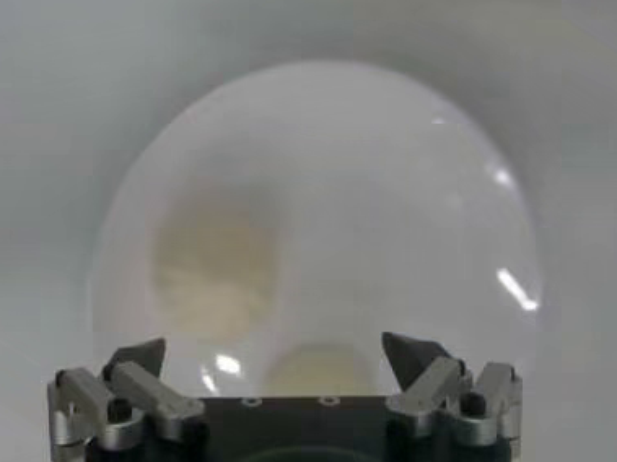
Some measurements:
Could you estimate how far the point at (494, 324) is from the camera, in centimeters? 40.9 centimeters
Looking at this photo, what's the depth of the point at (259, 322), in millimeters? 361 millimeters
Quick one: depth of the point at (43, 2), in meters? 0.309 meters
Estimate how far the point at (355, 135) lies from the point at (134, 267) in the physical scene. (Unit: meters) 0.168 meters
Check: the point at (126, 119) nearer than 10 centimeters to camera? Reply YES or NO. NO
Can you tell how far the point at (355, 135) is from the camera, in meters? 0.364 meters
